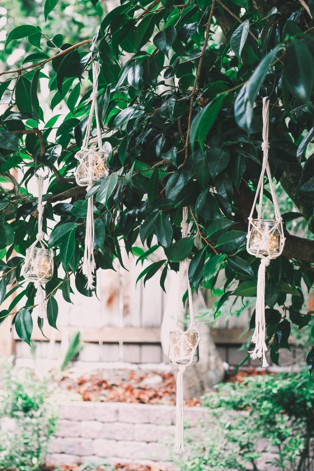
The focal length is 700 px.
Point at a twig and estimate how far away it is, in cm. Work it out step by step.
Pixel: (200, 232)
Opposite edges: (189, 207), (216, 254)
Span in pixels = sqrt((216 - 189)**2 + (254 - 207)**2) = 54 px
Actual span ~ 10.3 cm
Distance = focal length * actual span / span in pixels = 700 * 10.3 / 54 = 133.5 cm
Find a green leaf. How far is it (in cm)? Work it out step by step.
Pixel: (252, 91)
Opposite edges: (238, 125), (277, 45)
Span in pixels = sqrt((277 - 238)**2 + (125 - 45)**2) = 89 px
Actual span ~ 11.6 cm
Distance = focal length * actual span / span in pixels = 700 * 11.6 / 89 = 91.2 cm
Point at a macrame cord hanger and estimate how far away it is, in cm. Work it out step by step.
Pixel: (263, 242)
Opposite edges: (261, 362), (267, 99)
Span in pixels = sqrt((267 - 261)**2 + (362 - 99)**2) = 263 px
Actual span ~ 46.1 cm
Distance = focal length * actual span / span in pixels = 700 * 46.1 / 263 = 122.7 cm
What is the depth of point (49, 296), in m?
1.41
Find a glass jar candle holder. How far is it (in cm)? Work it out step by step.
Pixel: (265, 237)
Opposite edges: (263, 219), (266, 255)
Span in pixels = sqrt((266 - 263)**2 + (255 - 219)**2) = 36 px
Actual span ~ 6.3 cm
Distance = focal length * actual span / span in pixels = 700 * 6.3 / 36 = 122.5 cm
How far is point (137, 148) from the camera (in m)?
1.43
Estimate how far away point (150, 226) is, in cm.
133.2
